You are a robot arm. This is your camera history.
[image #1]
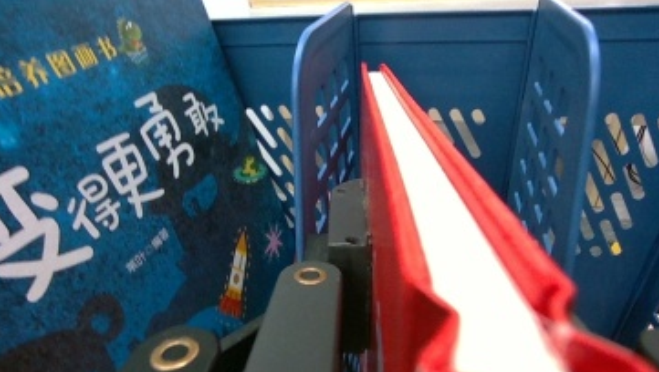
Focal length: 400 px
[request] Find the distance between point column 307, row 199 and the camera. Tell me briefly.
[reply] 12.8 centimetres.
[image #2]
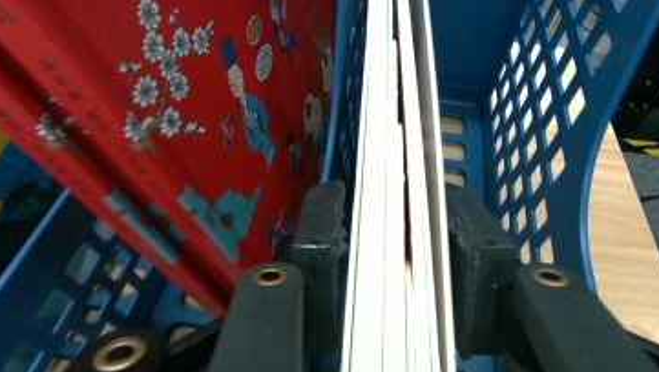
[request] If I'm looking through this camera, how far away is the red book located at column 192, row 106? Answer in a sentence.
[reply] It's 10.7 centimetres away.
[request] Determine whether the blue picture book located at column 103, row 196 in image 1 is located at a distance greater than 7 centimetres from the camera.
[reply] yes
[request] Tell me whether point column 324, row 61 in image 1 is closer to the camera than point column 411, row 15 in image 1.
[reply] yes
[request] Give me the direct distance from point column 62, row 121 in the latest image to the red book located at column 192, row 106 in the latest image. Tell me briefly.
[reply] Just about 2.9 centimetres.
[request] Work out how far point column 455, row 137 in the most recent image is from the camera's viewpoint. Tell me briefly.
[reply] Estimated at 25.8 centimetres.
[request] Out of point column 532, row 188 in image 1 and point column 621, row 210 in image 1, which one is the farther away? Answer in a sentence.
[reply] My answer is point column 621, row 210 in image 1.
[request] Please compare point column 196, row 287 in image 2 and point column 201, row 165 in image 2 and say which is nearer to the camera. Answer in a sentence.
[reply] Point column 201, row 165 in image 2 is nearer.
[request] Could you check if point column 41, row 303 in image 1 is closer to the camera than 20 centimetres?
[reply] yes
